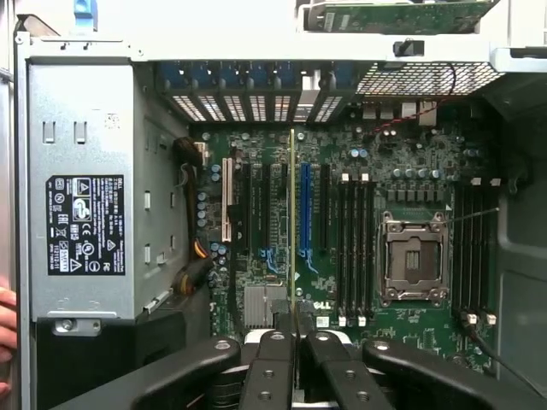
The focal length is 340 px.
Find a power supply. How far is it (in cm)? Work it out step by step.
Pixel: (81, 225)
Edges: (107, 65), (107, 320)
Size in the image = 320 − 65 = 255 px
True size ≈ 16.3 cm
Depth = focal length × true size ÷ size in the image = 340 × 16.3 ÷ 255 = 21.7 cm
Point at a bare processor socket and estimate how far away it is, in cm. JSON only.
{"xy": [414, 260], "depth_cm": 35.8}
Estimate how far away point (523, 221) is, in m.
0.330
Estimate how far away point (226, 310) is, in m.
0.362
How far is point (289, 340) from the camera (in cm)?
10.8
